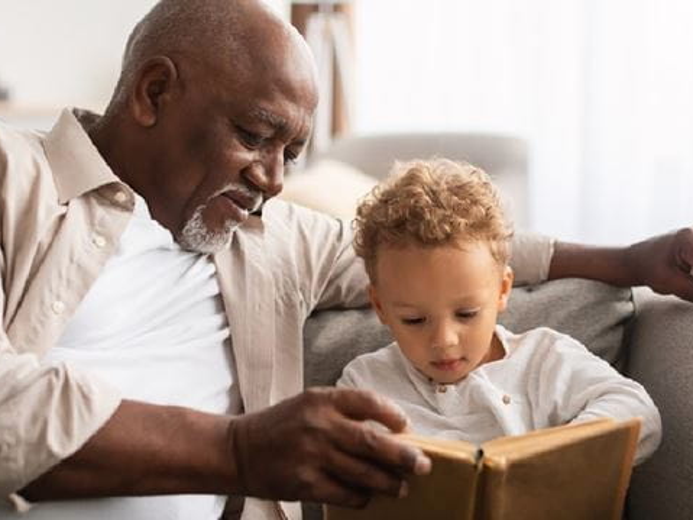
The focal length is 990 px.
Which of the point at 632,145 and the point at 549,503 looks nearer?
the point at 549,503

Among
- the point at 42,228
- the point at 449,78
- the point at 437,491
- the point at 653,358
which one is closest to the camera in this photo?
the point at 437,491

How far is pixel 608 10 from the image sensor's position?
319 cm

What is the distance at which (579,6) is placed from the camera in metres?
3.31

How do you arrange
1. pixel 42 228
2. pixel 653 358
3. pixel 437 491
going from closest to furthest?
pixel 437 491
pixel 42 228
pixel 653 358

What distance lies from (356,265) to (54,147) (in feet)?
1.64

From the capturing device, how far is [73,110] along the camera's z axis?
4.74 feet

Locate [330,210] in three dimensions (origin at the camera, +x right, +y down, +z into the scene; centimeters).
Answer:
(-3, -10, 193)

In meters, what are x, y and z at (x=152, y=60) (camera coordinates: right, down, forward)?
(-0.27, -0.28, 1.37)

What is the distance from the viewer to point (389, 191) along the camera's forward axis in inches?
53.3

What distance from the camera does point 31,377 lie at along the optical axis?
0.96 meters

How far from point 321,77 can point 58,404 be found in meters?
3.26

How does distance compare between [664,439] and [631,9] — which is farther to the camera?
[631,9]

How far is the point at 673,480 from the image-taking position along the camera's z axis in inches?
55.5

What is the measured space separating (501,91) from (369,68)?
612mm

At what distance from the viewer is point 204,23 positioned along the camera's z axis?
4.49 ft

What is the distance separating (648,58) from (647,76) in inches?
2.1

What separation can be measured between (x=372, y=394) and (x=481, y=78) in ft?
9.50

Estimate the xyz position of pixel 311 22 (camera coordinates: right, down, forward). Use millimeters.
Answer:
(-142, -967, 4026)

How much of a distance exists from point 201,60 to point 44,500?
640mm

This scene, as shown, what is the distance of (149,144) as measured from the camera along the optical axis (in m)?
1.40

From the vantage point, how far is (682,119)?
3.05 meters

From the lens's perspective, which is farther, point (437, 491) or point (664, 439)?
point (664, 439)
